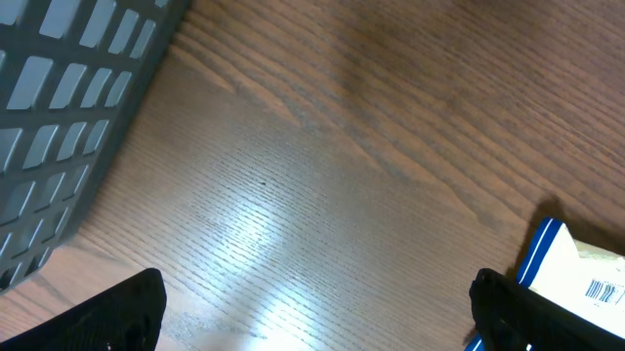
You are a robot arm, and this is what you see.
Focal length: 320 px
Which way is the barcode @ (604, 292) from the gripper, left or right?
right
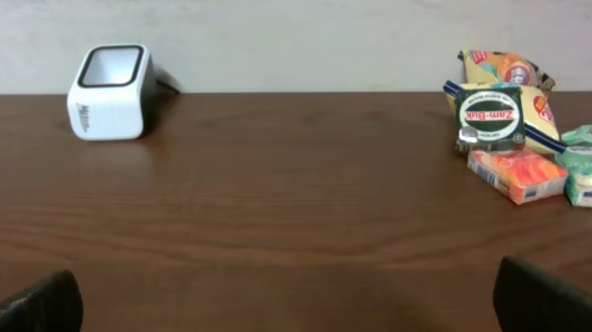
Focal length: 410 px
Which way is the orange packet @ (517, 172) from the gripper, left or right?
right
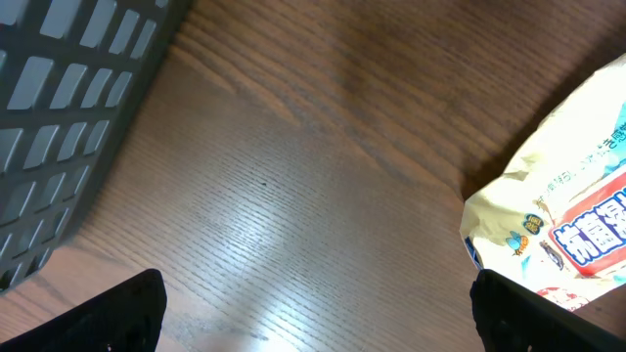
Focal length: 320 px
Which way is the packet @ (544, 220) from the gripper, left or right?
right
